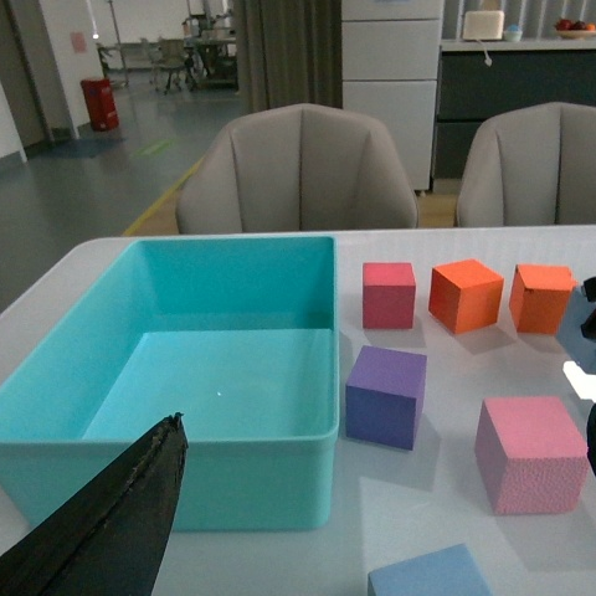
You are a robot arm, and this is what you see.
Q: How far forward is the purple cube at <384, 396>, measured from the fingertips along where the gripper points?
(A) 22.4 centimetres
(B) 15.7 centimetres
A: (A) 22.4 centimetres
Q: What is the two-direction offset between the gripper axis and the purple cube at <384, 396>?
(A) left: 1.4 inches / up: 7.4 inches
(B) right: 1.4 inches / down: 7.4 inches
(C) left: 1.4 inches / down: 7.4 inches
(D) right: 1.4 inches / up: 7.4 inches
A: (B) right: 1.4 inches / down: 7.4 inches
